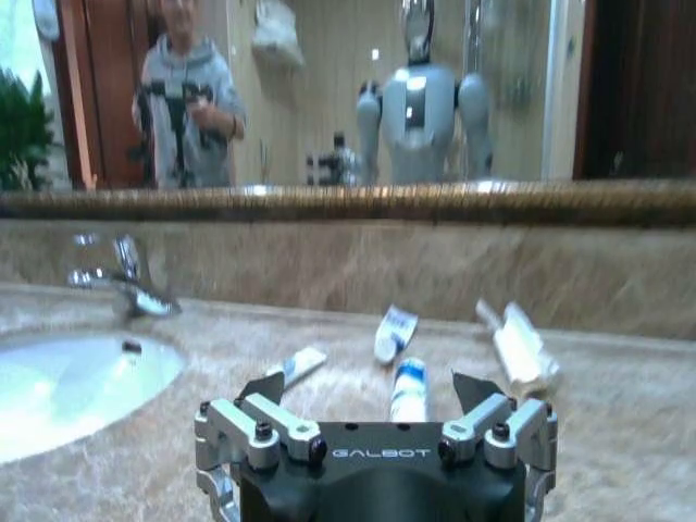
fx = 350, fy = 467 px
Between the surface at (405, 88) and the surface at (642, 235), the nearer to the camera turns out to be the surface at (642, 235).
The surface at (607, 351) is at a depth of 50.4 cm.
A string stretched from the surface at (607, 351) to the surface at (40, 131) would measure 153.4 cm.
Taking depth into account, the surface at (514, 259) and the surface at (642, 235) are 17.4 cm apart.
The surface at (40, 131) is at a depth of 110.8 cm.
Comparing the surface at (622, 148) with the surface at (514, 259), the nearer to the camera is the surface at (514, 259).
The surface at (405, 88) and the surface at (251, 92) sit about 144.8 cm from each other.
